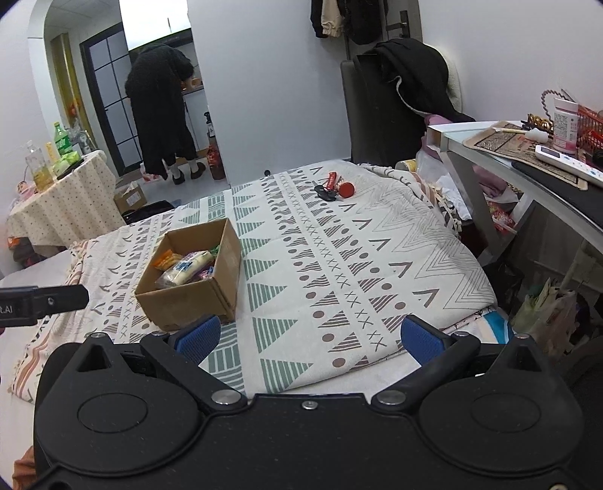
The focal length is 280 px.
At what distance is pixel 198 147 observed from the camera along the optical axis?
2.67 meters

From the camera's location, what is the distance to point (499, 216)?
0.62 m

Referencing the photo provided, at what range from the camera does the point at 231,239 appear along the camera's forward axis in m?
0.53

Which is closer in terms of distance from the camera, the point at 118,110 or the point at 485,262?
the point at 485,262

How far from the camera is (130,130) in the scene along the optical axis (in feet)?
8.96

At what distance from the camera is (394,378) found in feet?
1.11

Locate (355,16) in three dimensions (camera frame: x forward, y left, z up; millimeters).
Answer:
(1021, -228, 1136)

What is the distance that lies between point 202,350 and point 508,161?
406 mm

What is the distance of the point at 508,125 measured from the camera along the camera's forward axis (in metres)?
0.43

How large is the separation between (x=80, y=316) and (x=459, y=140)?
2.866 feet

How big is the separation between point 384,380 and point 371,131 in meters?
0.78

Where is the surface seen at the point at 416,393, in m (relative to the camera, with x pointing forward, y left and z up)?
(0.057, -0.026, -0.035)

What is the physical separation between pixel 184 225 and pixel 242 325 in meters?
0.46

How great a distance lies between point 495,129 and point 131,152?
3716 mm

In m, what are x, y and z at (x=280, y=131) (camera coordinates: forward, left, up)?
(1.721, 0.184, 0.760)

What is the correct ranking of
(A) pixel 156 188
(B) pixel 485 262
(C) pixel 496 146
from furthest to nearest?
1. (A) pixel 156 188
2. (B) pixel 485 262
3. (C) pixel 496 146

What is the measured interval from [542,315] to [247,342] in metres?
0.55

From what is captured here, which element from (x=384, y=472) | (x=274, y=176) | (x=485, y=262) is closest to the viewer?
(x=384, y=472)

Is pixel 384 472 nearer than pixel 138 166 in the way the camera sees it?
Yes

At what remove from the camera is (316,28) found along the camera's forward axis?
124.8 centimetres

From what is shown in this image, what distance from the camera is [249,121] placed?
1625mm

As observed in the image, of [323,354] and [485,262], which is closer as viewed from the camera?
[323,354]

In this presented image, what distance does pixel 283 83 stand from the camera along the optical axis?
60.20 inches
